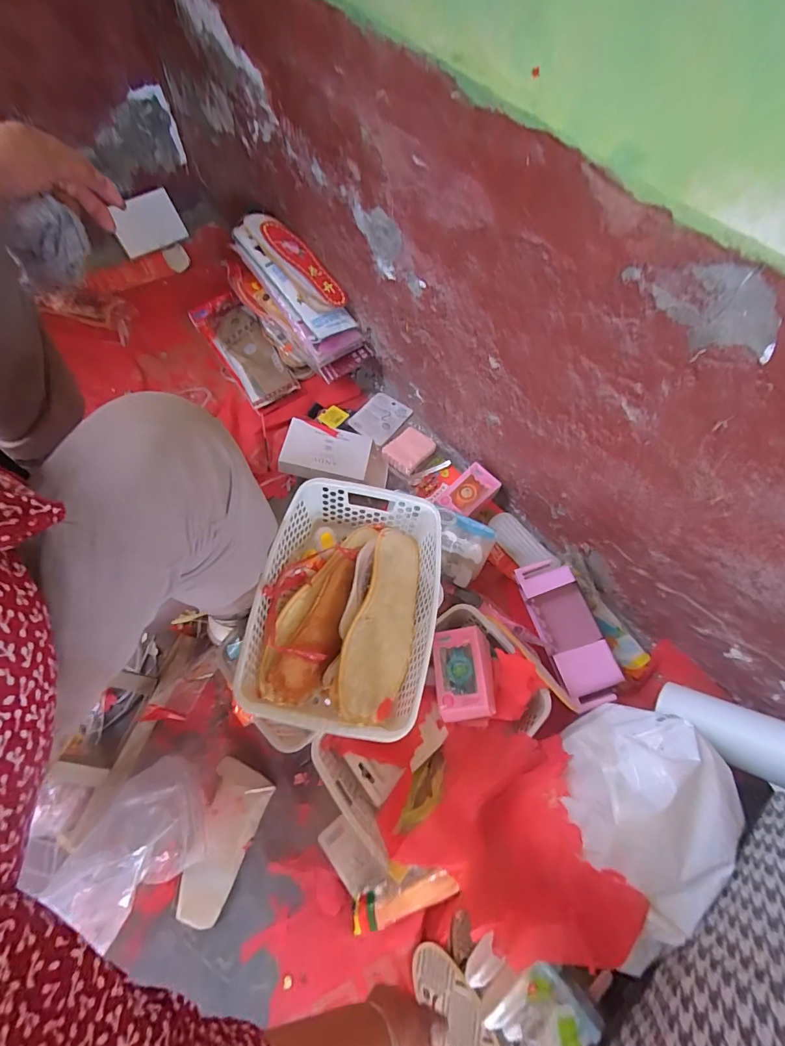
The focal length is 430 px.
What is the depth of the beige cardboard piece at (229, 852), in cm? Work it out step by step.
Edges: (251, 768), (183, 924)
True size ~ 22.9 cm
Size in the image = sqrt((251 - 183)**2 + (924 - 768)**2) = 170 px
Distance from the camera = focal length * true size / size in the image = 430 * 22.9 / 170 = 57.9 cm
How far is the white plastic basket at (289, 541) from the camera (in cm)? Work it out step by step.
Edges: (374, 487), (317, 734)
True size ~ 31.8 cm
Size in the image = sqrt((374 - 317)**2 + (734 - 487)**2) = 253 px
Distance from the camera = focal length * true size / size in the image = 430 * 31.8 / 253 = 54.0 cm
